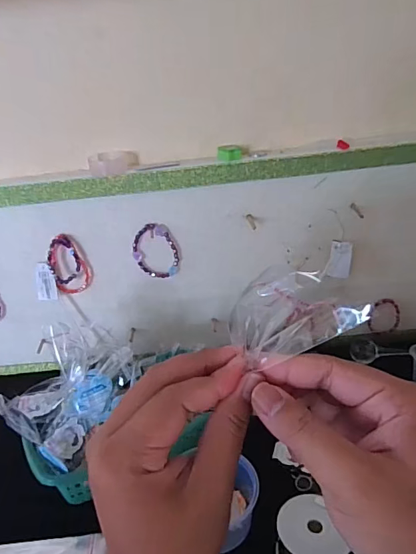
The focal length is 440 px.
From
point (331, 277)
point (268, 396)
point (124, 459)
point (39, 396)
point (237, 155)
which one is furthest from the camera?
point (331, 277)

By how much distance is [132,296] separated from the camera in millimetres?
680

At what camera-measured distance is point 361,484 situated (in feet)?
0.61

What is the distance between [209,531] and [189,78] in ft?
1.77

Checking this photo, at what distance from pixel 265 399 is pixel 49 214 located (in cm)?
48.8

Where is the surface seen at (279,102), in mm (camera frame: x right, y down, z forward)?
(94, -229, 603)

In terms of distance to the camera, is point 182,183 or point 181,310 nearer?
point 182,183

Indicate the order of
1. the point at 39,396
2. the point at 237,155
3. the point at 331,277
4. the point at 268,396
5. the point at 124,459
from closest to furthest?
1. the point at 124,459
2. the point at 268,396
3. the point at 39,396
4. the point at 237,155
5. the point at 331,277

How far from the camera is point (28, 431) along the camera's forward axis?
0.44m

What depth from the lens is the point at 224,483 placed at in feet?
0.69

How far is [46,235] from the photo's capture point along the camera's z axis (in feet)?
2.04

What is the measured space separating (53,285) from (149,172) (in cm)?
21.7

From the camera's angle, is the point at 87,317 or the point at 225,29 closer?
the point at 225,29

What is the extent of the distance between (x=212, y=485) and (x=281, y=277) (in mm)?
464

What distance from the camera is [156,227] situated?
61.3 centimetres

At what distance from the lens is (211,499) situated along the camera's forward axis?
205 millimetres

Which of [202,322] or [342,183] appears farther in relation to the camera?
[202,322]

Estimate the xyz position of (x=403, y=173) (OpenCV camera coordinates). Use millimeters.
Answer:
(260, -136, 607)

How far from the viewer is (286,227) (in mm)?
617

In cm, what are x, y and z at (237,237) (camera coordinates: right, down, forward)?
(4.3, -5.7, 64.8)

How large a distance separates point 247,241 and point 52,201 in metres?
0.28

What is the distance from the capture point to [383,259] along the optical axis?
0.66 meters

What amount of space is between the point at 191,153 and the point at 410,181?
298 millimetres
